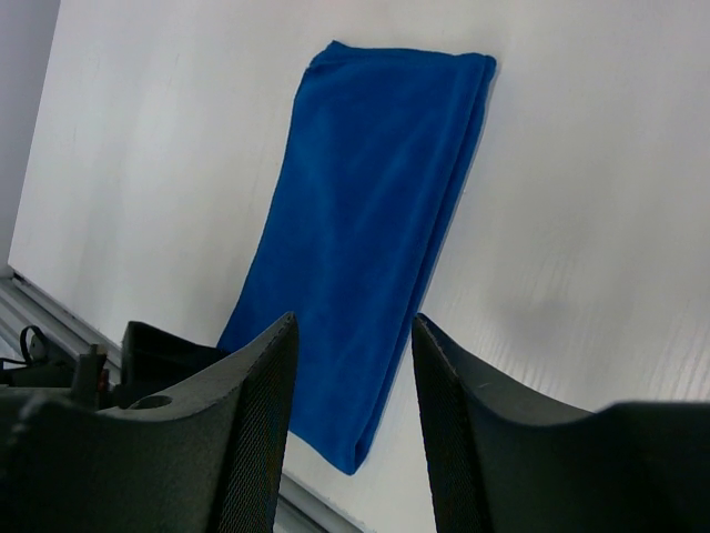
Of the two, the spot at pixel (414,106) and the spot at pixel (635,139), which is closest to the camera? Answer in JSON. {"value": "spot at pixel (635,139)"}
So how far away from us is the spot at pixel (261,406) in this picture? I need it in cm. Answer in JSON. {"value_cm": 9.0}
How far does the spot at pixel (216,412) lie from the point of view of this shot? I need it in cm. Answer in JSON. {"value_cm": 6.7}
